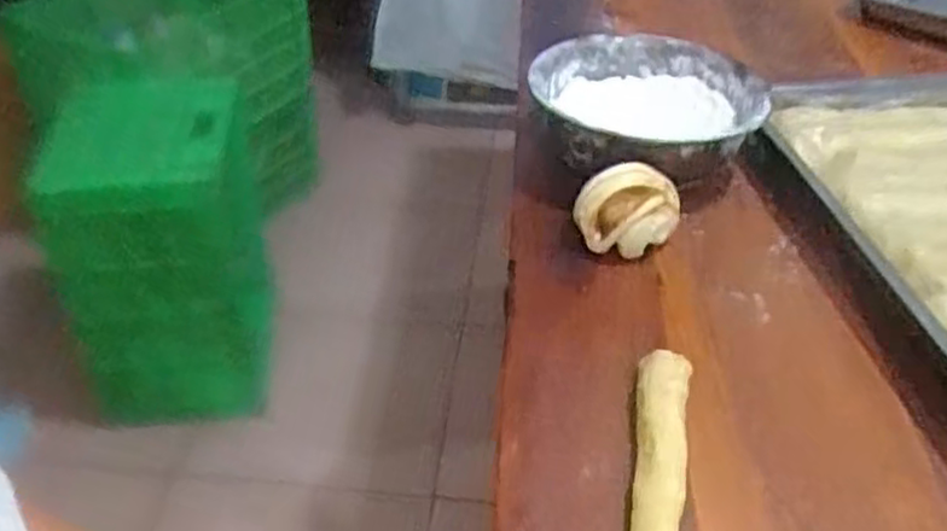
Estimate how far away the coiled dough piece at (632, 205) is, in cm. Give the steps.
Edges: (572, 211), (680, 211)
True size ≈ 9.4 cm
Apparent size = 680 - 572 = 108 px
Focal length ≈ 840 px
Distance from the camera = focal length * true size / apparent size = 840 * 9.4 / 108 = 73.1 cm
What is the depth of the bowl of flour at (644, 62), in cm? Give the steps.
Edges: (526, 80), (771, 111)
True size ≈ 24.8 cm
Apparent size = sqrt((771 - 526)^2 + (111 - 80)^2) = 247 px
Distance from the camera = focal length * true size / apparent size = 840 * 24.8 / 247 = 84.3 cm
